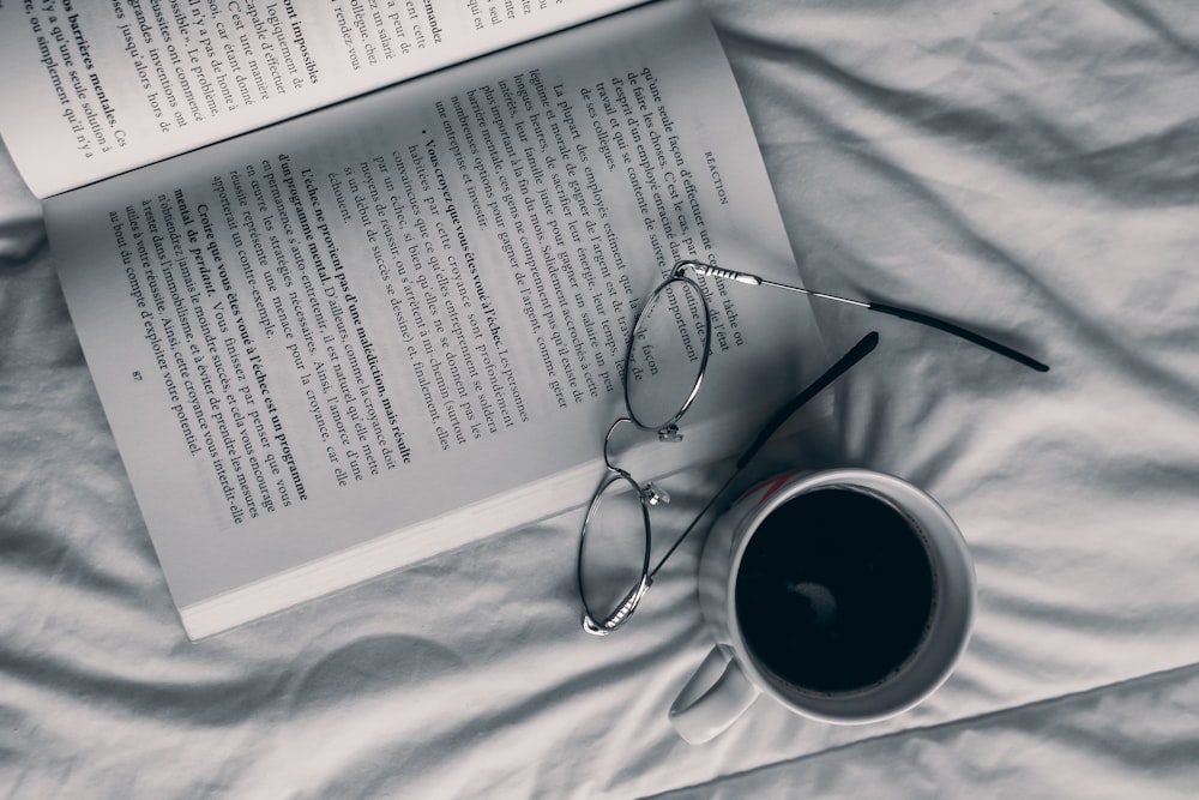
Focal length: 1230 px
What's the z-distance of point (64,563) from the camera? Roughly is fine.
Answer:
0.43 m
Give me the depth of point (999,409). Roughly is fine.
Answer:
0.45 m
Estimate depth: the white coffee mug near (753,678). Roughly is fine.
Answer:
0.38 m
What is the distance between the camera and the eyeglass frame near (760,439)? Roughly is fine.
Answer:
0.42 m
